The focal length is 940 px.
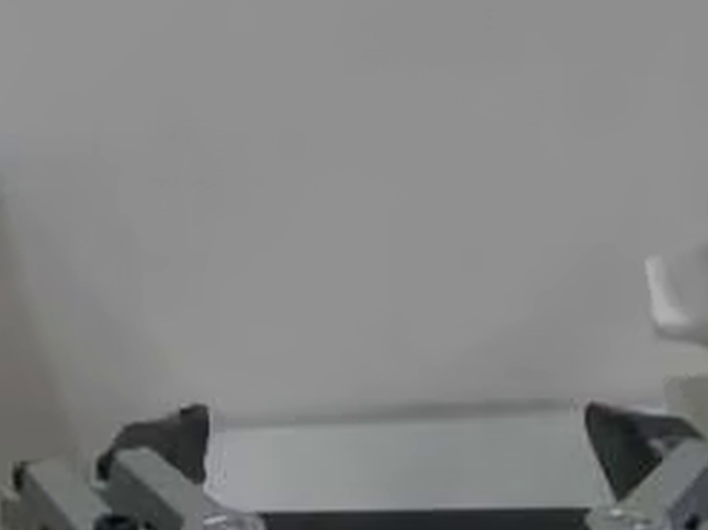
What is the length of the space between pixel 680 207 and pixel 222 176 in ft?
1.080

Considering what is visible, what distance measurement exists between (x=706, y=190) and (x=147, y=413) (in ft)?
1.485

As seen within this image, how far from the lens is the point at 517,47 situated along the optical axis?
0.642 m

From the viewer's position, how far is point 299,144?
2.231 ft

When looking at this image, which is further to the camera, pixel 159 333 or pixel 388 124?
pixel 159 333

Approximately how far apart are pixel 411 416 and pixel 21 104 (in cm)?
37.5

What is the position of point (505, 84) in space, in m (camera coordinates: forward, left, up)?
(0.651, -0.106, 0.126)

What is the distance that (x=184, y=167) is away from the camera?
0.694m

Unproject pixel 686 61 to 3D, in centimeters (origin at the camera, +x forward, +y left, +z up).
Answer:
(63.1, -22.6, 13.8)

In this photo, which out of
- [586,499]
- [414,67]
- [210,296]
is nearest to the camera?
[586,499]

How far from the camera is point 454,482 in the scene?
24.75 inches

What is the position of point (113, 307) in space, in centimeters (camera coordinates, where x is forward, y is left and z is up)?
(73.1, 18.6, -3.3)

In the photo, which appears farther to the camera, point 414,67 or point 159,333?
point 159,333

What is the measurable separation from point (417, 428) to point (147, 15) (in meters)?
0.358

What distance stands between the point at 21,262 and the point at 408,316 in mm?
301

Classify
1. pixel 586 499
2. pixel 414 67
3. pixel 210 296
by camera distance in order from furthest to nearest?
pixel 210 296 > pixel 414 67 > pixel 586 499

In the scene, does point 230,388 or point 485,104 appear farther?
point 230,388

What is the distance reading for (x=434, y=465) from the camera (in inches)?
25.65

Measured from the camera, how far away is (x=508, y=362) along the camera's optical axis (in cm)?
70.8

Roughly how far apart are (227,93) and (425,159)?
150mm

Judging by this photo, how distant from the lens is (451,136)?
2.182 ft

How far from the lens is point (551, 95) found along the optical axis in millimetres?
649

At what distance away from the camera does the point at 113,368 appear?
0.745 m
